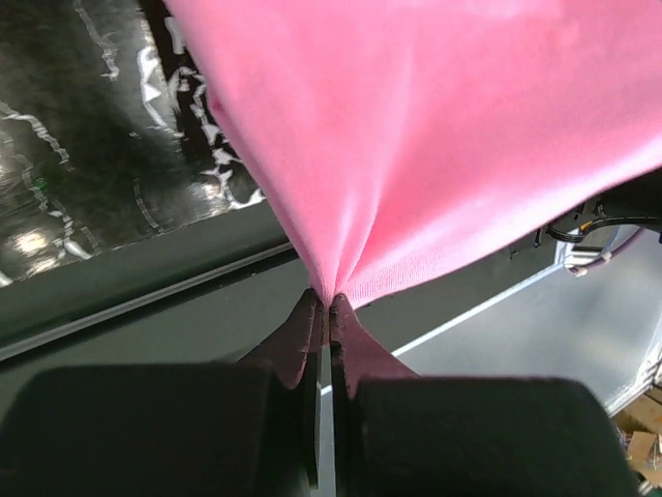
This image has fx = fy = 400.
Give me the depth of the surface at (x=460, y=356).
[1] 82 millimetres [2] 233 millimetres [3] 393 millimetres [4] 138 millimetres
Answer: [3]
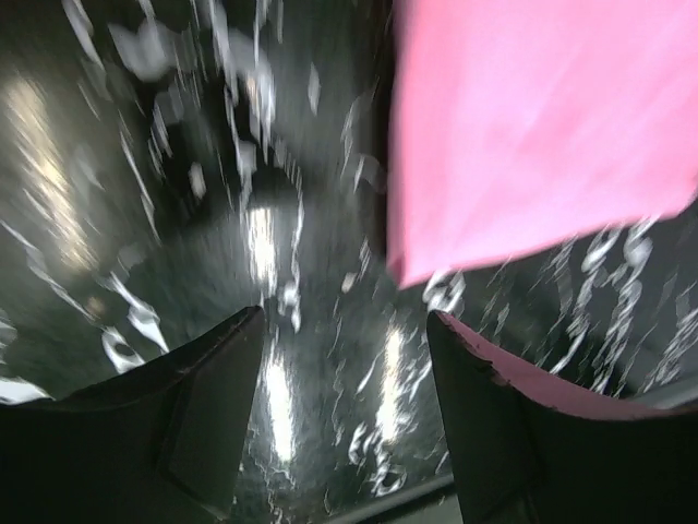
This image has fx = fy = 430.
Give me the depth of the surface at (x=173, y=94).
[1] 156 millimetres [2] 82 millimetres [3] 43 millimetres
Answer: [1]
